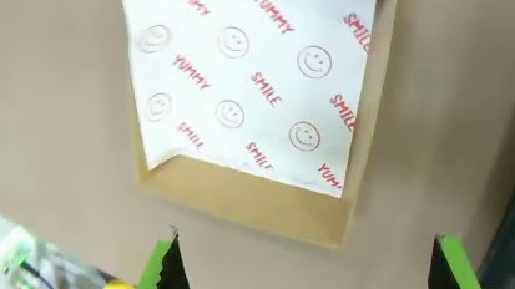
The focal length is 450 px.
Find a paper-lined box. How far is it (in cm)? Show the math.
Location: (377, 64)
Opposite edges: (129, 63), (378, 109)
Span in the image = √((378 - 129)² + (109 - 63)²) = 253 px
True span ≈ 13.3 cm
Distance from the camera = focal length × true span / span in the image = 450 × 13.3 / 253 = 23.7 cm
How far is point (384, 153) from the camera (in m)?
0.241
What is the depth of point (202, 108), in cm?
25.8
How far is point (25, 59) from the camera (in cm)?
29.7
